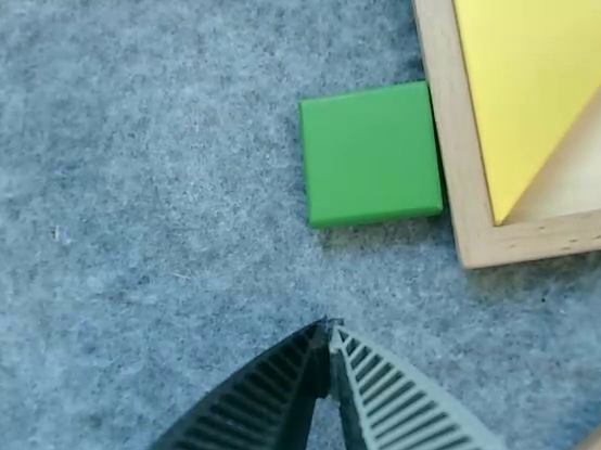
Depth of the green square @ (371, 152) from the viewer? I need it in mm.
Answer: In this image, the depth of the green square @ (371, 152) is roughly 123 millimeters.
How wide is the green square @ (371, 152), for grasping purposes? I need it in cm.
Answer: The physical width of the green square @ (371, 152) comes out to 3.4 centimeters.
